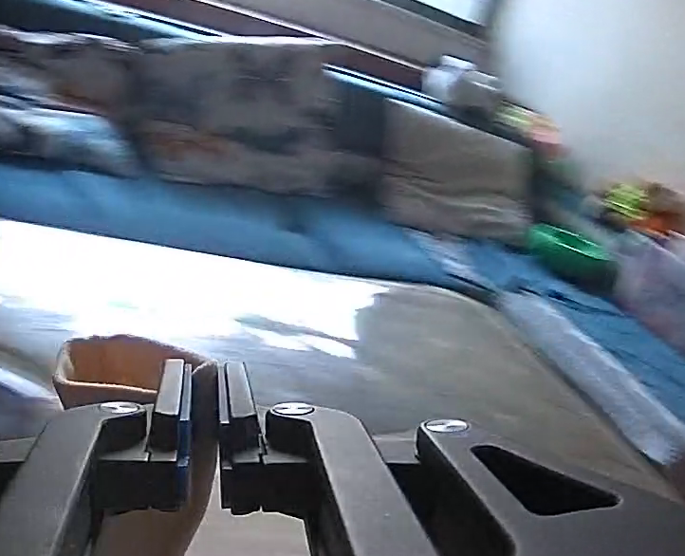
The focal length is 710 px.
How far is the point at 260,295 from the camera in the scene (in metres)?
0.664

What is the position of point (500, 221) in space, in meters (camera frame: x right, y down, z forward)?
(0.551, -0.185, 2.406)

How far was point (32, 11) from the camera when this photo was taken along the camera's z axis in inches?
70.11

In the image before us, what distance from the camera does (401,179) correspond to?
2.387 meters

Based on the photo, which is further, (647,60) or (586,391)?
(647,60)

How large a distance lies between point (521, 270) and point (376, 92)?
0.770 metres

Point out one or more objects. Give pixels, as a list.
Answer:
- cream garment (105, 362)

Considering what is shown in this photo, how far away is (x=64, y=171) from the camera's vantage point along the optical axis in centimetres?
162.4

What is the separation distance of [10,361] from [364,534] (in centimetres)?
41.4

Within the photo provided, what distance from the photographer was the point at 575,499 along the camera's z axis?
0.300 feet

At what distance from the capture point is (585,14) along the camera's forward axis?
278.6cm

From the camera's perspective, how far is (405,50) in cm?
312.6

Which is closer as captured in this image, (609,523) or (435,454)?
(609,523)

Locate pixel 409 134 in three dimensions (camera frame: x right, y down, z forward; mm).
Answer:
(237, -486, 2393)

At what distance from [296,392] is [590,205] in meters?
2.211

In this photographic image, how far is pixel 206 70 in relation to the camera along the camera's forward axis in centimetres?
198.3

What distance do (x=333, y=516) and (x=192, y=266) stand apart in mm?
597

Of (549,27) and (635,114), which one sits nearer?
(635,114)
